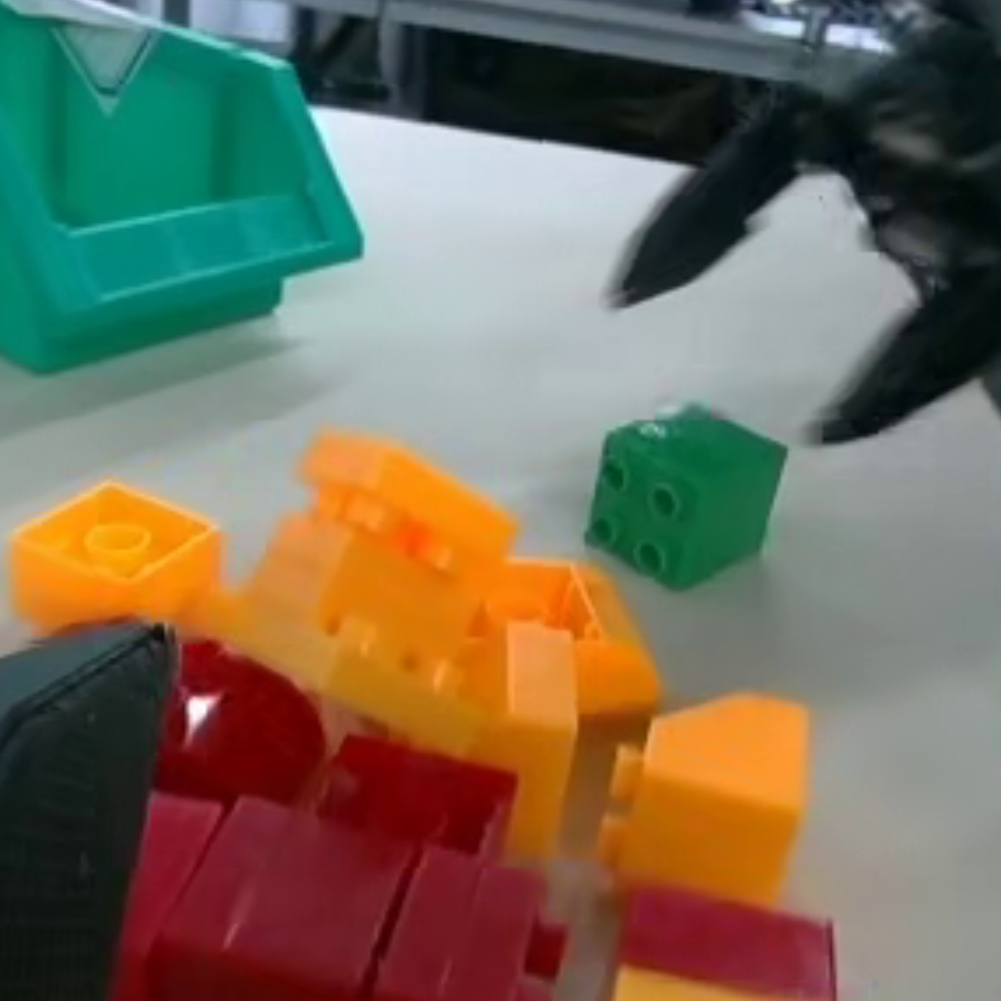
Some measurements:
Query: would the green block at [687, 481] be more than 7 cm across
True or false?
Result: false
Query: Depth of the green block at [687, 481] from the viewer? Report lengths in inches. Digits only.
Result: 13.5
